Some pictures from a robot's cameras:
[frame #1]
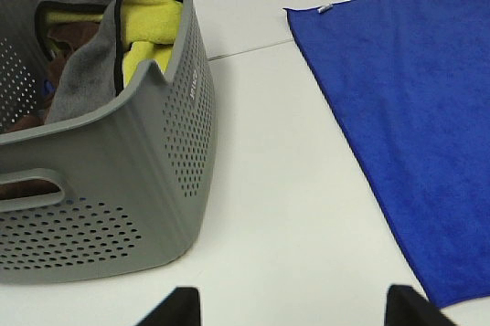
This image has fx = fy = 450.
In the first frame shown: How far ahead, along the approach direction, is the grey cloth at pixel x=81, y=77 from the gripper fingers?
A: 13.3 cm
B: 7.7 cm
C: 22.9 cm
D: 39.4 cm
D
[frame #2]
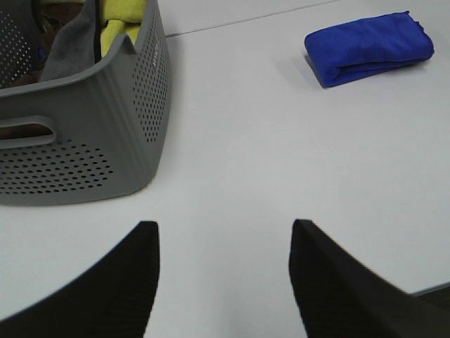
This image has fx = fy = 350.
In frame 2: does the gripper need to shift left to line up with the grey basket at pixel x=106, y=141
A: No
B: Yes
B
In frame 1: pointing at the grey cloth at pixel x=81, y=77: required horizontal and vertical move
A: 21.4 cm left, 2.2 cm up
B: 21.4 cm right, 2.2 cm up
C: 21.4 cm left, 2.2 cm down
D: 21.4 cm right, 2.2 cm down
A
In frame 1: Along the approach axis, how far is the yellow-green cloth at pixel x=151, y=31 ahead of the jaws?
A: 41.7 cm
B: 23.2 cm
A
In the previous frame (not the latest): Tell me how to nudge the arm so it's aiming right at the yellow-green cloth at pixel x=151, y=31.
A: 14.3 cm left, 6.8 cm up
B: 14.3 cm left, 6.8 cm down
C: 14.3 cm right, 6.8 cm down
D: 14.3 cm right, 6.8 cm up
A
